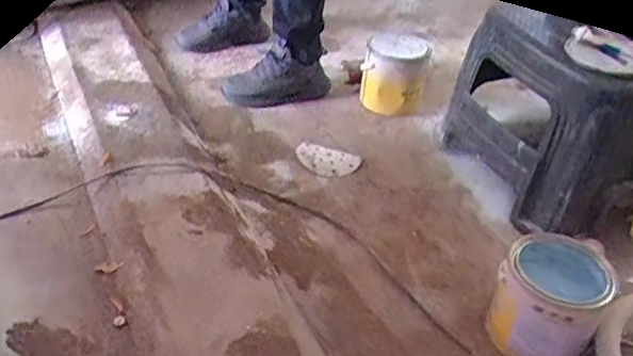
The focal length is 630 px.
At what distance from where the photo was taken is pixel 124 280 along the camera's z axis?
106.4 centimetres

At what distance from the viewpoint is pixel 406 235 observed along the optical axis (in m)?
1.261

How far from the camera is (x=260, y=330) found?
975 millimetres

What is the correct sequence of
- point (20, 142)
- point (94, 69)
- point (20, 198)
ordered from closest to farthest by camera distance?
point (20, 198) → point (20, 142) → point (94, 69)

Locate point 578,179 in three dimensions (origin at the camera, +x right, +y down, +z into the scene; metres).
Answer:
(0.546, 0.003, 1.320)

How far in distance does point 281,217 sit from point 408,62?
552 millimetres

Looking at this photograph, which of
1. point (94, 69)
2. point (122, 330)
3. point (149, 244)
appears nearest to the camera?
point (122, 330)

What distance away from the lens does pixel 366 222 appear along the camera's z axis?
4.155ft

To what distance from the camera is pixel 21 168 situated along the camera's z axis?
132.5 cm

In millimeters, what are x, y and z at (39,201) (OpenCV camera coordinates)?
(-548, 48, 1255)

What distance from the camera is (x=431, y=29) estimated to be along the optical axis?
237.9cm

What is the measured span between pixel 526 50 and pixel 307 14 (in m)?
0.557

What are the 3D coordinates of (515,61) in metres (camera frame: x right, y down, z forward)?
(0.408, -0.240, 1.300)

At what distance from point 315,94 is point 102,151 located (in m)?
0.576

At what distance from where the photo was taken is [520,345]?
0.989 meters

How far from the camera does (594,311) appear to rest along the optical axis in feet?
3.097

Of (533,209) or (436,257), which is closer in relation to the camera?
(436,257)

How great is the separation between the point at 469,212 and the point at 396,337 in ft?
1.310

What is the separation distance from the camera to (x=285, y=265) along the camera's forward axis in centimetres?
113.6

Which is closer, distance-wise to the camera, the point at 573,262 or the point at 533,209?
the point at 573,262

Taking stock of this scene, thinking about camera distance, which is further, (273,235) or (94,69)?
(94,69)

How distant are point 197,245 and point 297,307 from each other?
0.215m

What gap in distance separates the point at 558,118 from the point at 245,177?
65.4cm
